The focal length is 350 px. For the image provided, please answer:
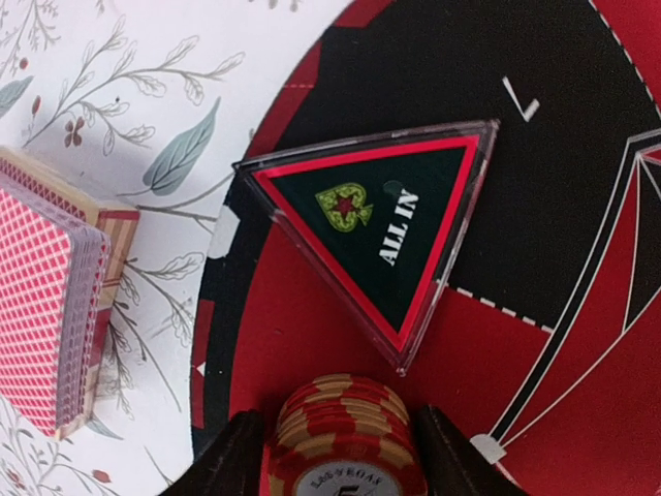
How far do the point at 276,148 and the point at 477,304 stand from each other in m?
0.07

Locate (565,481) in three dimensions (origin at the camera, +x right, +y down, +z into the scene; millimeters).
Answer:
(87, 87, 91)

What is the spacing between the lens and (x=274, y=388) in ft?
0.32

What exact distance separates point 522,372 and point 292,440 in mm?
69

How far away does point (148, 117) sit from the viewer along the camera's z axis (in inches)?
3.88

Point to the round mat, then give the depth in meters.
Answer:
[311,331], 0.095 meters

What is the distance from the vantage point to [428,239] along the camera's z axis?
88 millimetres

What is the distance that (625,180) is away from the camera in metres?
0.09

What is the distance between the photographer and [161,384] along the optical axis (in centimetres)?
10.2

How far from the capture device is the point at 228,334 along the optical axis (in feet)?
0.32

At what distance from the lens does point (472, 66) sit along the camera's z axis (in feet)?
0.29

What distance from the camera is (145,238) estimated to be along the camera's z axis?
10.0 centimetres

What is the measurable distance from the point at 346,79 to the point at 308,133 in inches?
0.76

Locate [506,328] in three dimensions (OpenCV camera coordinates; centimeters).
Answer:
(5.0, 2.3, 9.1)

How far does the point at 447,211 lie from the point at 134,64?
113 mm
